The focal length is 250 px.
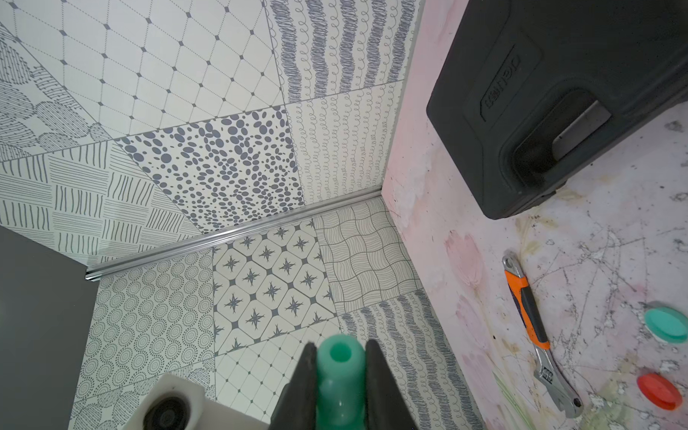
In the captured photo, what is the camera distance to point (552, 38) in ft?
0.64

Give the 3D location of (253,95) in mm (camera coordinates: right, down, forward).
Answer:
(-180, -221, 494)

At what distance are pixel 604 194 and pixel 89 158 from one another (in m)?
0.80

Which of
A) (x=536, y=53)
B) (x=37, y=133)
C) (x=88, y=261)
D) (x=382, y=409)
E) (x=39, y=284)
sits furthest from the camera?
(x=88, y=261)

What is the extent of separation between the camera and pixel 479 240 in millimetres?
441

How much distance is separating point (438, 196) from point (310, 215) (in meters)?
0.46

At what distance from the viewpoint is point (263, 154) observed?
621mm

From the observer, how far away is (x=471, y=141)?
307 millimetres

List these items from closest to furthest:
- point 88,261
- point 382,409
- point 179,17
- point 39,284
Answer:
1. point 382,409
2. point 179,17
3. point 39,284
4. point 88,261

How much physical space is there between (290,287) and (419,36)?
2.158ft

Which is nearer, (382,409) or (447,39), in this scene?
(382,409)

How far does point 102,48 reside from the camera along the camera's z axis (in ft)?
1.18

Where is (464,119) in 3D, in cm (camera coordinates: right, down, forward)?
(14.5, -10.8, 31.0)

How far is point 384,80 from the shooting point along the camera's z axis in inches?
22.16

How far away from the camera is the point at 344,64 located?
50.3 cm

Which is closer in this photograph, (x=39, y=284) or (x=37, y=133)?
(x=37, y=133)

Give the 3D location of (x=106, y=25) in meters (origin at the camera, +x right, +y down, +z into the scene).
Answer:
(-0.334, -0.249, 0.342)

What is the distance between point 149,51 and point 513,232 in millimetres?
603

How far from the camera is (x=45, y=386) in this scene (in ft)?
1.84

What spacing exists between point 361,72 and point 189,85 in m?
0.33

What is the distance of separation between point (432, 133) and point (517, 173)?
0.25 metres

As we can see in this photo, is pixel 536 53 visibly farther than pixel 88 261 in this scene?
No

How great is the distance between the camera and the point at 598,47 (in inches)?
6.77
